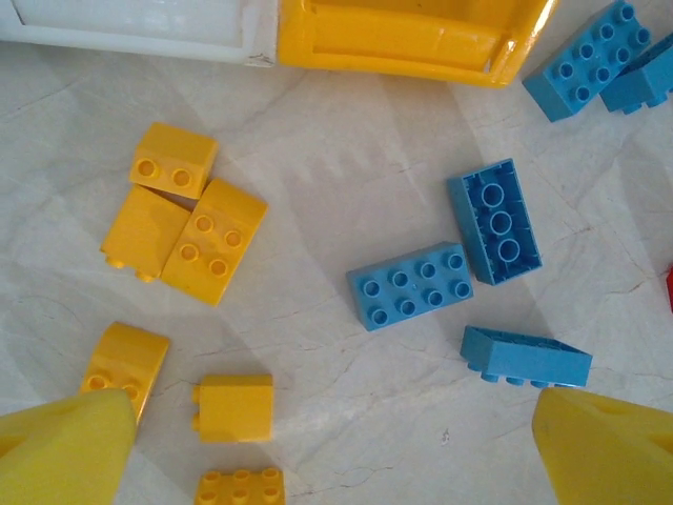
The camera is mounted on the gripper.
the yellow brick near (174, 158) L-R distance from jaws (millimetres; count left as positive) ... +73
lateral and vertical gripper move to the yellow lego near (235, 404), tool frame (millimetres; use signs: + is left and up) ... +51, -96
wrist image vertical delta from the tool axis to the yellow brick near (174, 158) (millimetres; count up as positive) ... +29
